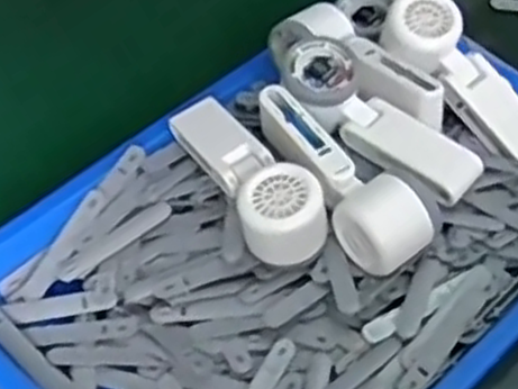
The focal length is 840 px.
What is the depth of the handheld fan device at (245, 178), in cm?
59.9
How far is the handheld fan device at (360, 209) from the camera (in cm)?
59.5
